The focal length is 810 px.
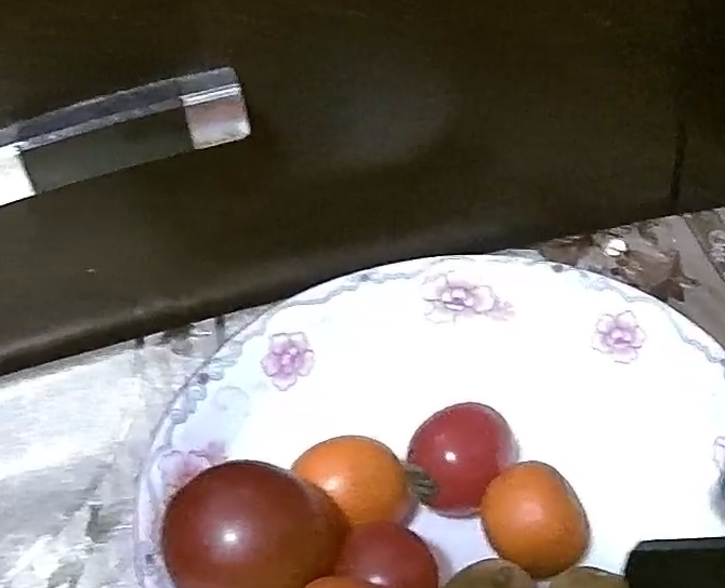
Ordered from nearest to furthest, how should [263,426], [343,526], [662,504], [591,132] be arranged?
[343,526] < [662,504] < [263,426] < [591,132]

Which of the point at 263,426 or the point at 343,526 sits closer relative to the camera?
the point at 343,526

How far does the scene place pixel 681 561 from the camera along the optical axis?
0.151 meters

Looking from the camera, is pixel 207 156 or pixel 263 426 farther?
pixel 207 156

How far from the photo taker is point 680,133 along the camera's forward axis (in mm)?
318

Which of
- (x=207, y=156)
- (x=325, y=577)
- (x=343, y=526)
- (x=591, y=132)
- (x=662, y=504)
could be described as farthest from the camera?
(x=591, y=132)

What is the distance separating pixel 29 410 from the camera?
0.276 metres

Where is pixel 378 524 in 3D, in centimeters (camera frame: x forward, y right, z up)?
(20.0, 0.4, -5.9)

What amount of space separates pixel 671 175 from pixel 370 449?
19.8cm

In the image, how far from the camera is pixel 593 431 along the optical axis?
0.241m

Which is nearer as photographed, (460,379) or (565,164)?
(460,379)

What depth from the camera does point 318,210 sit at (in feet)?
0.965

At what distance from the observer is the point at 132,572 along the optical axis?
0.732 feet

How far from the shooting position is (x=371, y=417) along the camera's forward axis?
256mm

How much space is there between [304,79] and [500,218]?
0.100 metres

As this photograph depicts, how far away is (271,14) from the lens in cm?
24.9

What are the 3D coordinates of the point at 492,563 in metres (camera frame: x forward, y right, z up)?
(0.186, 0.032, -0.064)

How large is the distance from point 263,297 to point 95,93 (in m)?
0.104

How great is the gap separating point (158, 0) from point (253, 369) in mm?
122

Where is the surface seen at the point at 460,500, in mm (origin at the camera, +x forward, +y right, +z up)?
(212, 27, -55)

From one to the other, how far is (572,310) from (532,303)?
1.4 centimetres

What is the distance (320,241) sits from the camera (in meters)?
0.302

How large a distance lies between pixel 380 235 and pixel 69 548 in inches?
6.32
